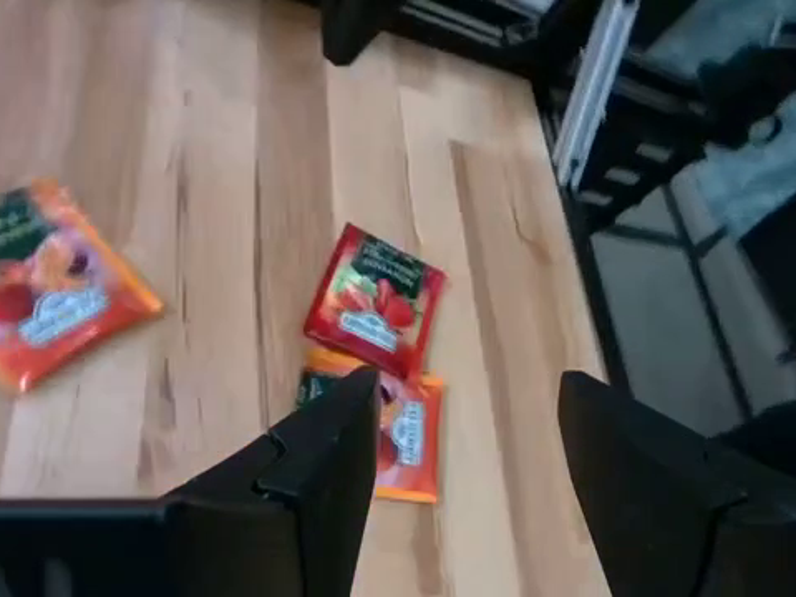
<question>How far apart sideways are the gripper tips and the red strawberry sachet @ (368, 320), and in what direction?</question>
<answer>left 4.5 centimetres</answer>
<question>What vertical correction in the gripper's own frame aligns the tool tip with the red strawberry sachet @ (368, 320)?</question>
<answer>down 5.1 centimetres</answer>
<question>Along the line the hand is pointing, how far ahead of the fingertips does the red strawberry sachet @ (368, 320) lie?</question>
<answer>16.9 centimetres</answer>
